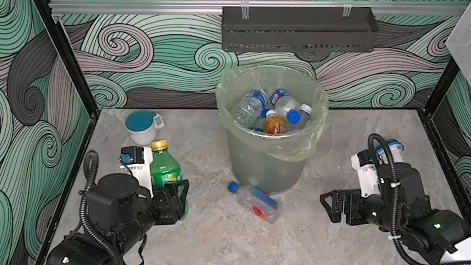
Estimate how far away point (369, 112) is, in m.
1.24
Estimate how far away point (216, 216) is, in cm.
97.5
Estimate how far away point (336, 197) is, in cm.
69.5
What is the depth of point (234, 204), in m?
1.00
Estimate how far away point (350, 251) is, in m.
0.91
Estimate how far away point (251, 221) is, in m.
0.97
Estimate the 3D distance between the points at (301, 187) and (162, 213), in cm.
52.5
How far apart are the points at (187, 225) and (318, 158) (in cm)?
44.3
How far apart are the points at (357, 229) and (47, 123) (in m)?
0.91
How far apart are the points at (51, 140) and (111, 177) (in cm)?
63.3
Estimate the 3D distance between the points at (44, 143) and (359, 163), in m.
0.84
